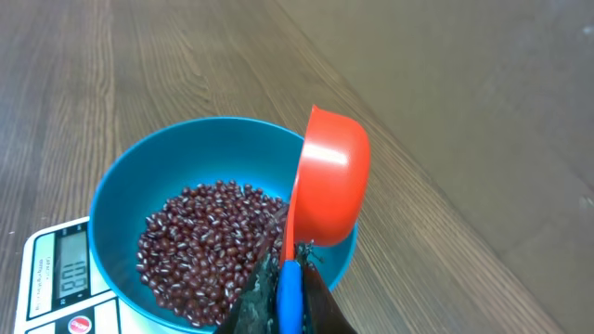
horizontal and vertical TCP correction for the orange scoop	Right: 1.4 cm, up: 2.2 cm.
sideways and up-down end effector shift to the scale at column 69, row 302	Left: 16.1 cm, down: 10.6 cm.
fingertip plane to the orange scoop	3.2 cm.
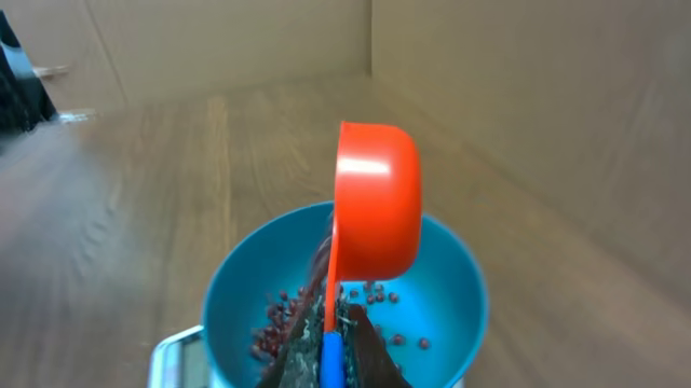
horizontal and vertical TCP correction for the orange scoop	Right: 1.0 cm, up: 2.8 cm.
sideways and up-down end effector shift to the scale at column 178, row 370	Left: 12.6 cm, down: 16.4 cm.
fingertip plane to the blue bowl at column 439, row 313	12.0 cm.
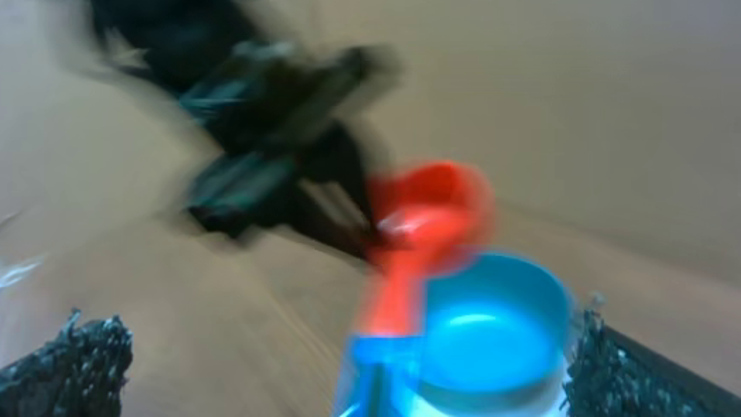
fingertip plane to the blue bowl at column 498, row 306	29.0 cm.
